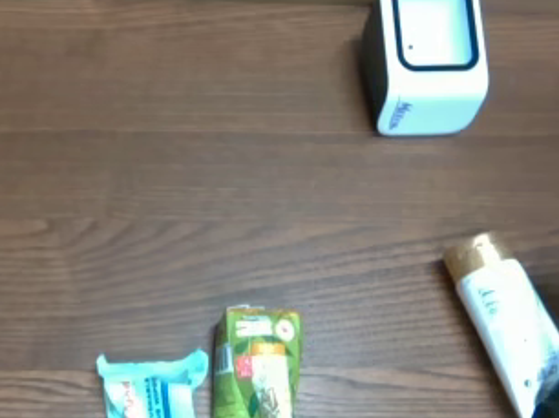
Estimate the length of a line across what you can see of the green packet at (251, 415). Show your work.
Real size ≈ 5.3 cm
Opposite edges: (213, 416), (292, 415)
Apparent size = √((292 − 213)² + (416 − 415)²) = 79 px
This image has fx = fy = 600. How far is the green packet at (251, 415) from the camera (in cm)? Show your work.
Distance from the camera = focal length × real size ÷ apparent size = 600 × 5.3 ÷ 79 = 40.3 cm
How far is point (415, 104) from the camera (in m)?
0.499
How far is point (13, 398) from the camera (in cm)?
41.6
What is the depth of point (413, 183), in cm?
51.5
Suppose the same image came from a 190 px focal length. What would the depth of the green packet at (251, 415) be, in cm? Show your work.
Distance from the camera = focal length × real size ÷ apparent size = 190 × 5.3 ÷ 79 = 12.7 cm
